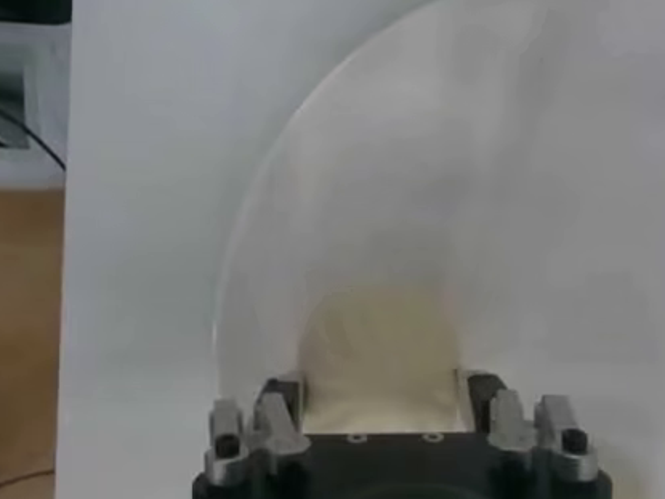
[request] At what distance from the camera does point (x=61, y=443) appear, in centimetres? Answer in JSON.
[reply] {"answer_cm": 24.4}
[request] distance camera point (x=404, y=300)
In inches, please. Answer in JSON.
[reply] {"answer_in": 9.2}
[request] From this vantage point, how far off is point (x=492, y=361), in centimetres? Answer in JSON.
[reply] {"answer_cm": 23.4}
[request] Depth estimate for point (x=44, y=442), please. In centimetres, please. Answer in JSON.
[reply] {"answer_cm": 101.4}
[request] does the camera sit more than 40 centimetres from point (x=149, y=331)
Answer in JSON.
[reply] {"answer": false}
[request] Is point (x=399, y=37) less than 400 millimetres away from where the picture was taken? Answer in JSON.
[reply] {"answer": true}
